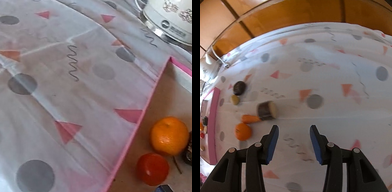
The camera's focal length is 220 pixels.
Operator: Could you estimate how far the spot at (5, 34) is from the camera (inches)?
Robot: approx. 10 inches
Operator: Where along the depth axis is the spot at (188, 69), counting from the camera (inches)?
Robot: approx. 12 inches
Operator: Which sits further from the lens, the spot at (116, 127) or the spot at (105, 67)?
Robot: the spot at (105, 67)
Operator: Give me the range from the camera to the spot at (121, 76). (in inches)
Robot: approx. 11 inches
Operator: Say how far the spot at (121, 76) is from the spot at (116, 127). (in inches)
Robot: approx. 3 inches
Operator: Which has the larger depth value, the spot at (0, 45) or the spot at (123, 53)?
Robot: the spot at (123, 53)
